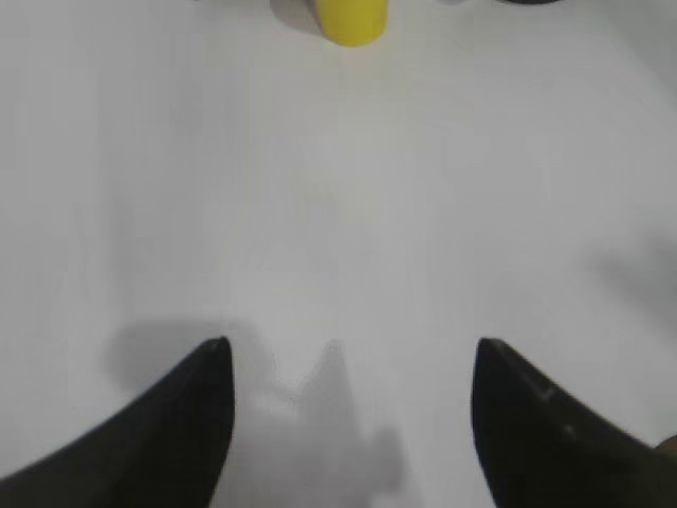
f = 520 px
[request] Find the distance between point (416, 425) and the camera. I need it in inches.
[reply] 9.8in
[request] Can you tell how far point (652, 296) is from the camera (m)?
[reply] 0.269m
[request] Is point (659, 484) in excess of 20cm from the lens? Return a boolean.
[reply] False
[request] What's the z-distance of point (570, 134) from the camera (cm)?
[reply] 31.9cm
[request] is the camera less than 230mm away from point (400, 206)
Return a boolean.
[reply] False
